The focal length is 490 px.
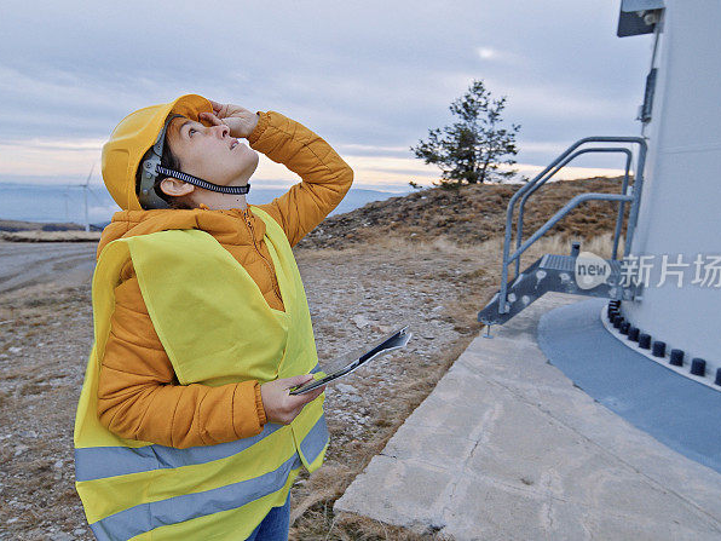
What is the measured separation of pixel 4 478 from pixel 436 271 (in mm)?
6764

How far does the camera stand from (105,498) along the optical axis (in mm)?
1125

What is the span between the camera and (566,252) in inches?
457

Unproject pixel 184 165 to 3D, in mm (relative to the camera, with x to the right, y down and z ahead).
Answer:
(-465, -278, 1279)

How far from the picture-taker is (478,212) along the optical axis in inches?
726

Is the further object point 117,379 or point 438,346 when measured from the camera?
point 438,346

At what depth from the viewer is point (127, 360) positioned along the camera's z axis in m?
1.08

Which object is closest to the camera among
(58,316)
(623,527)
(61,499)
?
(623,527)

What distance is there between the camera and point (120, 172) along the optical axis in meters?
1.21

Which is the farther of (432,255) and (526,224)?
(526,224)

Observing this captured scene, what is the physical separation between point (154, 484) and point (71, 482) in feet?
6.87

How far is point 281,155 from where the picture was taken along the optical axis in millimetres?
1715

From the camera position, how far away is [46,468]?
289 cm

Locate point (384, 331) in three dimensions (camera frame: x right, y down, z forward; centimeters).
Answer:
(27, 70, 558)

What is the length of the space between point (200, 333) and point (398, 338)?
1.54 ft

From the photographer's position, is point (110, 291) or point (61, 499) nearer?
point (110, 291)

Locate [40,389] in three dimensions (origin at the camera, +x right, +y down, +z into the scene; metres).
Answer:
(-2.69, 1.00, 4.07)

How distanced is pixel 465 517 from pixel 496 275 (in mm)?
6399

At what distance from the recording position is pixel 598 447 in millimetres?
2726

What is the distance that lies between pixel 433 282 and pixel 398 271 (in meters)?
1.08

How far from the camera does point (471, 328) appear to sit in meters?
5.43

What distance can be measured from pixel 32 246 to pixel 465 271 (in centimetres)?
2050

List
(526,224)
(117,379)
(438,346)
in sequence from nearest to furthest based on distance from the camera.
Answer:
(117,379) < (438,346) < (526,224)
